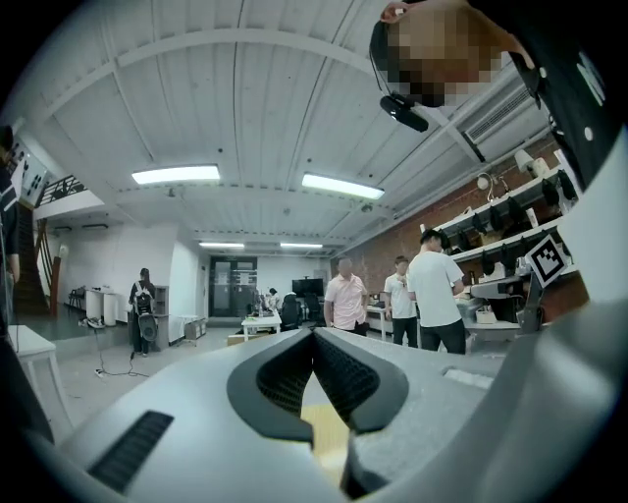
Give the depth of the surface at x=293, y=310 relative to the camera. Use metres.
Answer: 2.949
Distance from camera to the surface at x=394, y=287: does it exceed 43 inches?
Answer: Yep
